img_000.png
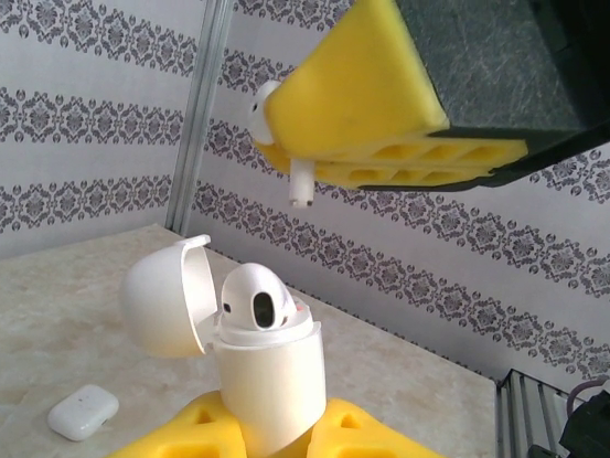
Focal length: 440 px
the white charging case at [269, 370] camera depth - 0.075 m.
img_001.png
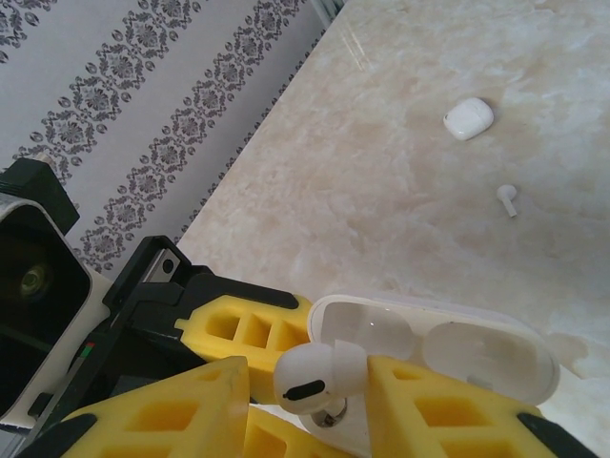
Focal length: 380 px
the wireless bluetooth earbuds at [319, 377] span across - 0.015 m.
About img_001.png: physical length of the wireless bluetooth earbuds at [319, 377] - 0.021 m.
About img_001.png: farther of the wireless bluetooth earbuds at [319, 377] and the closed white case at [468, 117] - The closed white case.
